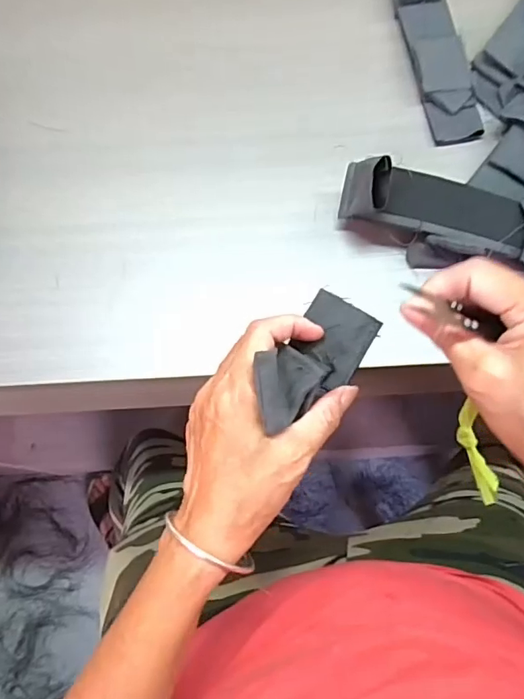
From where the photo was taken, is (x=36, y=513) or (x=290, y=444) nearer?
(x=290, y=444)

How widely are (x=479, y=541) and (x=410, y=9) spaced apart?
1.663ft

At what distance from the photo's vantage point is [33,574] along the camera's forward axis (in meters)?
1.083

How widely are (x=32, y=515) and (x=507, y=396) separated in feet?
3.700

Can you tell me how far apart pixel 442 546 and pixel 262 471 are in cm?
28.2

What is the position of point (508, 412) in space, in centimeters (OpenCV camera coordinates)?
(12.1, 3.1, 23.8)

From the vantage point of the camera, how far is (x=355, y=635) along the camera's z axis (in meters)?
0.285

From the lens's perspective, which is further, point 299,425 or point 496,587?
point 496,587

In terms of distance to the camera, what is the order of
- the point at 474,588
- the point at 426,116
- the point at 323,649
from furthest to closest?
the point at 426,116 → the point at 474,588 → the point at 323,649

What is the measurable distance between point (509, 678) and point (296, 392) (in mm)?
191

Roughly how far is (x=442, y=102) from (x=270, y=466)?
38.3 centimetres

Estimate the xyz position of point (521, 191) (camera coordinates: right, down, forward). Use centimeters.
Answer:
(22.4, -13.4, 42.9)

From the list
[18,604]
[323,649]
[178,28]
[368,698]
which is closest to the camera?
[368,698]

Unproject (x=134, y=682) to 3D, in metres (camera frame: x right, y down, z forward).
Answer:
(-0.064, 0.169, 0.253)

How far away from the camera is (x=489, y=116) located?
0.462 m

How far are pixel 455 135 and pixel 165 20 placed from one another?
0.386 meters

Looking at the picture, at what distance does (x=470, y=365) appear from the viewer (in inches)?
9.65

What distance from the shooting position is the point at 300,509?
3.493 feet

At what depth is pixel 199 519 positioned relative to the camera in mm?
263

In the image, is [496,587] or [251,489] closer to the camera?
[251,489]

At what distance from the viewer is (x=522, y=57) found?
452 millimetres

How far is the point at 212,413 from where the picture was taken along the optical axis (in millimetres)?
272

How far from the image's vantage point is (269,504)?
0.262 meters
